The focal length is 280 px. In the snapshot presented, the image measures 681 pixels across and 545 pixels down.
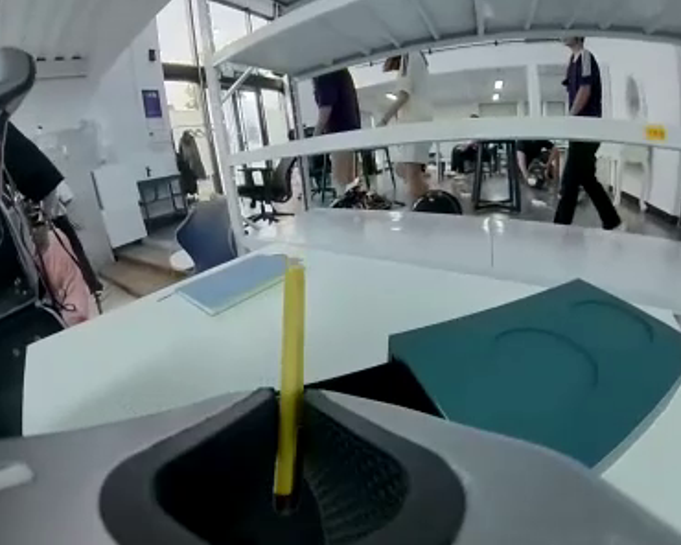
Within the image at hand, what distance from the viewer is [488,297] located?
0.405 meters

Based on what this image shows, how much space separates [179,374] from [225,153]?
95.0cm

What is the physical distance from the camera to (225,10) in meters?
3.499

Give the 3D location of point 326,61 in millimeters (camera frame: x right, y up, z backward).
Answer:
(-34, 1022, -1157)

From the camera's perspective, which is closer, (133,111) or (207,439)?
(207,439)

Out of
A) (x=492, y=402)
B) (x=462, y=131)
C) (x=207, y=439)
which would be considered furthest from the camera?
(x=462, y=131)

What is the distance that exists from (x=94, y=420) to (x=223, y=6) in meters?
6.101

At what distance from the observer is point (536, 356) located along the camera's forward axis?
7.48 inches

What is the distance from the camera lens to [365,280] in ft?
1.609

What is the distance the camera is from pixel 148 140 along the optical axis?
314.7 centimetres

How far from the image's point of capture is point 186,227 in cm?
131.4

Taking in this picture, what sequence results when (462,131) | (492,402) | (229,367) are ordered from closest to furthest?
1. (492,402)
2. (229,367)
3. (462,131)

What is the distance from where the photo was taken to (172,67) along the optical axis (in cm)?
317.6

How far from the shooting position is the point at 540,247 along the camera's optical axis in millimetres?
874

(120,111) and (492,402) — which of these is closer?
(492,402)

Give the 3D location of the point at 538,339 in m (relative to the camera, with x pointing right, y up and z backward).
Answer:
(0.160, -0.054, -0.206)

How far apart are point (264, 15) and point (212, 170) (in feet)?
12.031

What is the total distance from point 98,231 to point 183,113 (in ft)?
7.534

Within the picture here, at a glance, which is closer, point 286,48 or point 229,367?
point 229,367

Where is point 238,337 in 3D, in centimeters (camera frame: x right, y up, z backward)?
(-13.6, -9.0, -35.6)

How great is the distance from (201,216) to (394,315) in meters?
1.225

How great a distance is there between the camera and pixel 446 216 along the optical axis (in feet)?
4.168

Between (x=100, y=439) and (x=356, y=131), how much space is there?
0.842 m
